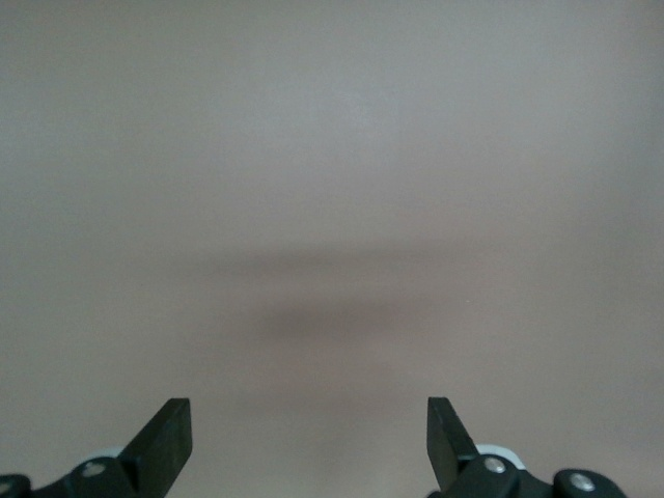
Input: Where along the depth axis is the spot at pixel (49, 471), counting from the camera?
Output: 62.0 cm
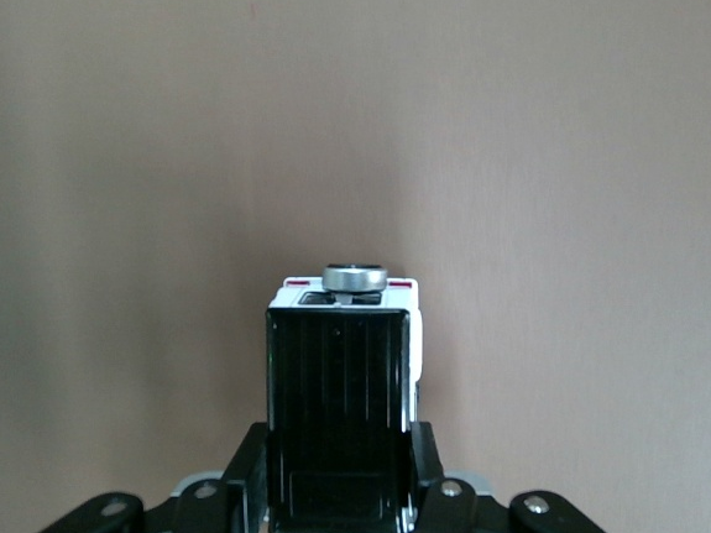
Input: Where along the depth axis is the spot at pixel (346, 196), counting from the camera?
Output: 17.9 cm
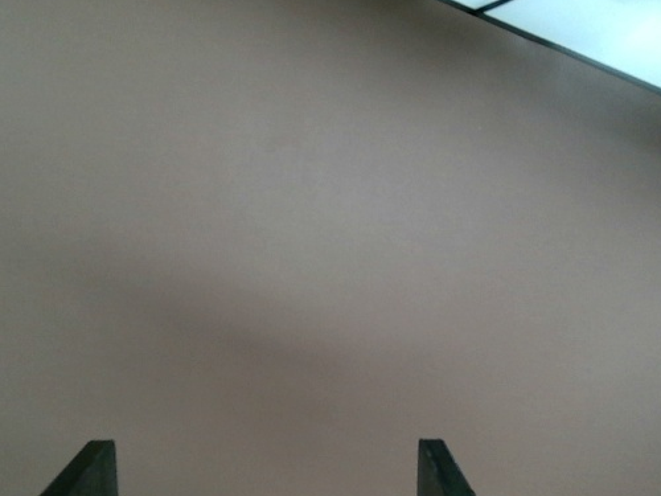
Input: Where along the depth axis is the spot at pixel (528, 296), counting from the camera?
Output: 56.1 cm
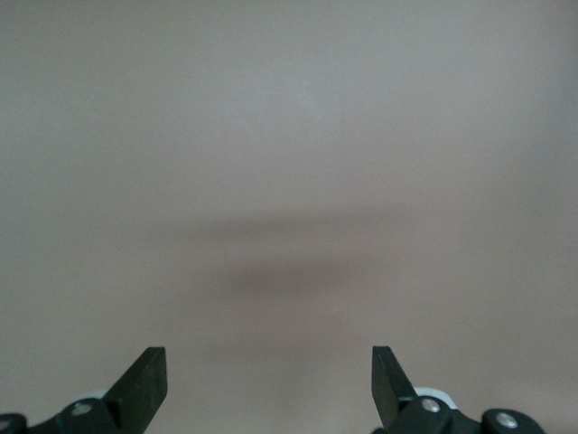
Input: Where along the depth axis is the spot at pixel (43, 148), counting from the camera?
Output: 53.5 cm
